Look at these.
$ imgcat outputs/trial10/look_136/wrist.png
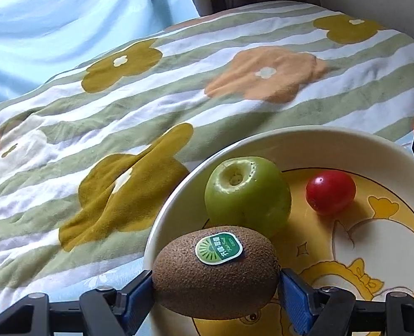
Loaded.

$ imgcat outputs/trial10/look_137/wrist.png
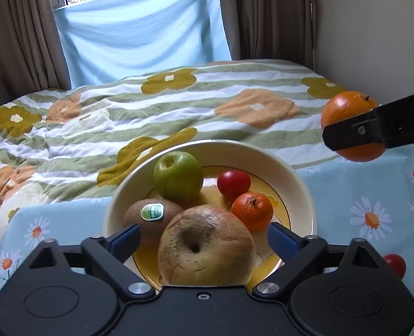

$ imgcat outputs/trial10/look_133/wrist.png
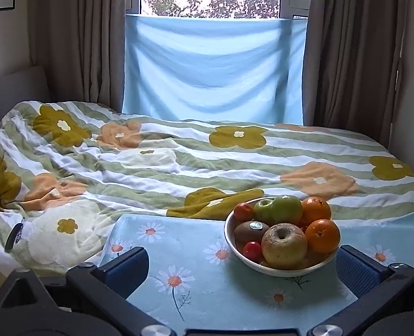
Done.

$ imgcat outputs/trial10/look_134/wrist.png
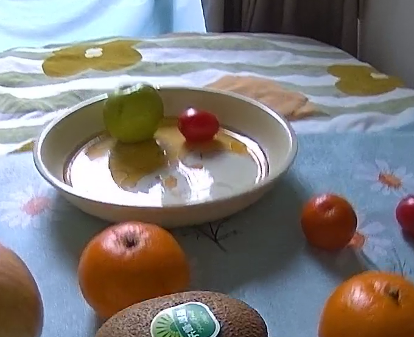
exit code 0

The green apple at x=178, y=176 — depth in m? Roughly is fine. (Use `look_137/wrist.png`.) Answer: around 0.21 m
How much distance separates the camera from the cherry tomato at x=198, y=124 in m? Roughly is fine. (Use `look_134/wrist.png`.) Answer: around 0.38 m
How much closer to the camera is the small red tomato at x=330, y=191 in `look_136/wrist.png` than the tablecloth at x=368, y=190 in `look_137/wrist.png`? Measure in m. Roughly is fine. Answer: 0.03 m
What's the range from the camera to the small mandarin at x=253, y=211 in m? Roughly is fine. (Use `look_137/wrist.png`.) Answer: around 0.19 m
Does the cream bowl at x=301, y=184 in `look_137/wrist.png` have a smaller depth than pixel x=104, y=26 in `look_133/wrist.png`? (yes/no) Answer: yes
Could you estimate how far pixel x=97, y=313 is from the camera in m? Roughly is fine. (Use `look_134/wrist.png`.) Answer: around 0.22 m
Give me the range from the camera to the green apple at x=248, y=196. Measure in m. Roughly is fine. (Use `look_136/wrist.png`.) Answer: around 0.17 m
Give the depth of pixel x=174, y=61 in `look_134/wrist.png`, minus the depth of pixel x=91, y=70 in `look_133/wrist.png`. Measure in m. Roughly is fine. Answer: -0.45 m
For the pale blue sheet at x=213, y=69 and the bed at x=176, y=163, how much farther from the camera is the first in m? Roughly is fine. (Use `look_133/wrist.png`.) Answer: around 0.52 m
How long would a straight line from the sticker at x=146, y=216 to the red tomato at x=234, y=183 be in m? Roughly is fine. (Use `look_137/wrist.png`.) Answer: around 0.09 m
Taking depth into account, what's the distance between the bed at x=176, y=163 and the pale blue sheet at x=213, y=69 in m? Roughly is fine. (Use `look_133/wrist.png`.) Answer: around 0.79 m
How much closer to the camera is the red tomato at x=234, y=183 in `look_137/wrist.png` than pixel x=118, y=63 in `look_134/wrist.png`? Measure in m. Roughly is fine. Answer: 0.89 m
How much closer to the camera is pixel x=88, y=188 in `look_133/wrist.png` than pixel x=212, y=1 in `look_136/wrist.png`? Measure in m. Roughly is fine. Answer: 0.22 m
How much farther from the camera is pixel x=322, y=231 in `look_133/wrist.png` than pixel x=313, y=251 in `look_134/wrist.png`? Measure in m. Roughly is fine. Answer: 0.13 m
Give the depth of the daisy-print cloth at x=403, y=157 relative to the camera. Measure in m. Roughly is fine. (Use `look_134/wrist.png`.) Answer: around 0.41 m
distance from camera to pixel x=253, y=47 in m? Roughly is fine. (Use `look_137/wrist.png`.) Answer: around 1.21 m
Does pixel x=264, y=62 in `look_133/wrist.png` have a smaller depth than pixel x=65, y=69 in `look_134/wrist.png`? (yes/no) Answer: no
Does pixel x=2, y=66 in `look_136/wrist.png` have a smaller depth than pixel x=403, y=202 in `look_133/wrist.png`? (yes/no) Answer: no
